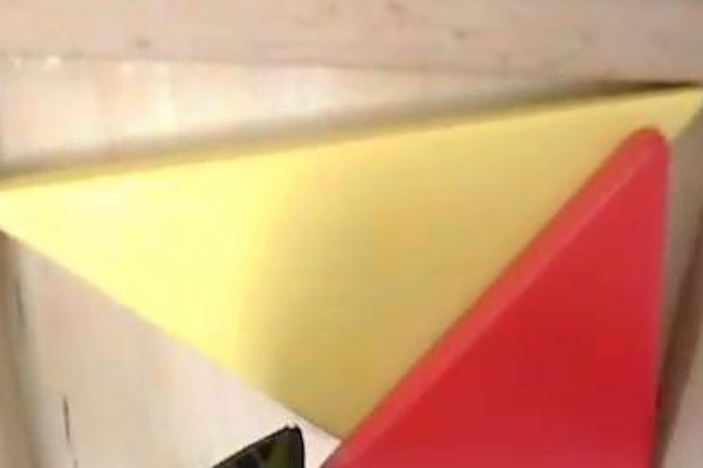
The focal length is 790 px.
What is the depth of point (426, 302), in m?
0.11
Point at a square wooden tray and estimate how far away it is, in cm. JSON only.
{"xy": [346, 18], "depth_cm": 9.7}
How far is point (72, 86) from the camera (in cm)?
10.9
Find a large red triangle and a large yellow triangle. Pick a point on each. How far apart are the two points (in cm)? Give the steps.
Large red triangle: at (538, 437), depth ≈ 11.4 cm
Large yellow triangle: at (295, 262), depth ≈ 11.1 cm
Offset across the image ≈ 4.3 cm
Depth offset = 11.4 − 11.1 = 0.3 cm
Total distance = √(offset across the image² + depth offset²) = √(4.3² + 0.3²) = 4.3 cm
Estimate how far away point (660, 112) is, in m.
0.10
